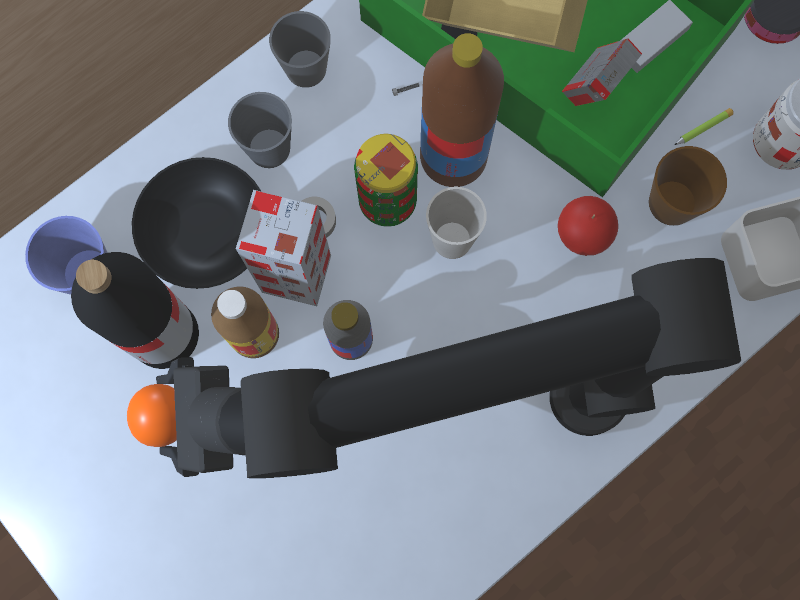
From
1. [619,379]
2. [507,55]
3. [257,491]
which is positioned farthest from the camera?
[507,55]

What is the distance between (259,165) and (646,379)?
0.626m

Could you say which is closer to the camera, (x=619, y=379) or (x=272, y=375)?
(x=272, y=375)

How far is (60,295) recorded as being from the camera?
52.17 inches

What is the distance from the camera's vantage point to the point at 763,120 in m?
1.324

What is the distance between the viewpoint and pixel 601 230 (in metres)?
1.273

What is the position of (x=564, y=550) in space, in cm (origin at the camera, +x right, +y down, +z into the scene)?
(31.3, 47.7, 199.7)

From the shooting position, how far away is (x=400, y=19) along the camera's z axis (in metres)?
1.313

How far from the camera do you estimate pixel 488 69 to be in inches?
43.29

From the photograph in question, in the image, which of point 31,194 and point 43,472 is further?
point 31,194

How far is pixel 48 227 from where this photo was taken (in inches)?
49.22

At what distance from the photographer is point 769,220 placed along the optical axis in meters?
1.339

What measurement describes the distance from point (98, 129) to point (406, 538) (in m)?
1.032

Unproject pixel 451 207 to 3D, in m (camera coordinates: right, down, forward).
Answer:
(0.063, -0.114, 1.293)

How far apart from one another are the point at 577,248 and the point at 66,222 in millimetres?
619

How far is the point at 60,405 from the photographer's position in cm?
129.5

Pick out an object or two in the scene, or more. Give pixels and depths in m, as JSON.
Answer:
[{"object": "box", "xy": [602, 72], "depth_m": 1.300}]

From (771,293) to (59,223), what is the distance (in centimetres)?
86.9
